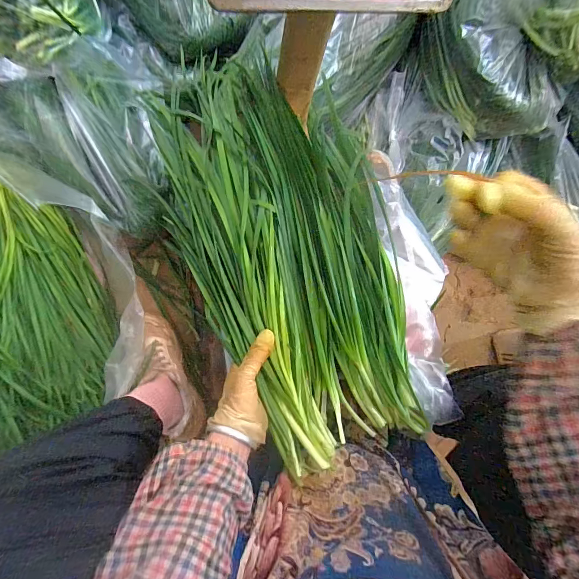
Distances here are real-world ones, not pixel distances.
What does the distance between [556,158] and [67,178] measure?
2.845ft

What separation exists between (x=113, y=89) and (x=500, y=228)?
613 mm

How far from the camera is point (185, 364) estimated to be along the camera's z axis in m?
0.667

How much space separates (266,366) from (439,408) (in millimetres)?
226

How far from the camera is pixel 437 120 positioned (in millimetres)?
590

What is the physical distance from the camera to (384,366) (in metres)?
0.448

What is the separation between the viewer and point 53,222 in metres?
0.619

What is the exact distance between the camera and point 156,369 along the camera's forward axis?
56.8 centimetres

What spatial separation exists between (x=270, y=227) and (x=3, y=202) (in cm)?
47.8

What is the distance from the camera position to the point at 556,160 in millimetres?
639

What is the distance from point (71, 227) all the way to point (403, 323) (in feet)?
1.972

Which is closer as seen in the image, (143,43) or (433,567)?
(433,567)

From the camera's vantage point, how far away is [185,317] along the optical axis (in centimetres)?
68.9

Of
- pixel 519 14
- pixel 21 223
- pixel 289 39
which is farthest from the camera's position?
pixel 21 223

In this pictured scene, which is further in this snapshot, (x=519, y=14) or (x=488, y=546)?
(x=519, y=14)

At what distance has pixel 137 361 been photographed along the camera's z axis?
538 mm

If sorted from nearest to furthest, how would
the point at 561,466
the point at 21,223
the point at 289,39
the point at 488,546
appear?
1. the point at 561,466
2. the point at 488,546
3. the point at 289,39
4. the point at 21,223

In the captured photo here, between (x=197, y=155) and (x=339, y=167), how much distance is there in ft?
0.664

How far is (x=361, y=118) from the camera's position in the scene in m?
0.665

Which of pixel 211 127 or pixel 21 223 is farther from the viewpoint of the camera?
pixel 21 223

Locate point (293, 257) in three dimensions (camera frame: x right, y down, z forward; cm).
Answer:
(0.6, -4.3, 47.0)

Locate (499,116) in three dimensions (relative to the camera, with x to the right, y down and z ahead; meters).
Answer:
(0.343, -0.284, 0.567)

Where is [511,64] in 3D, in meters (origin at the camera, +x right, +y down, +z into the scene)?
(0.345, -0.349, 0.537)
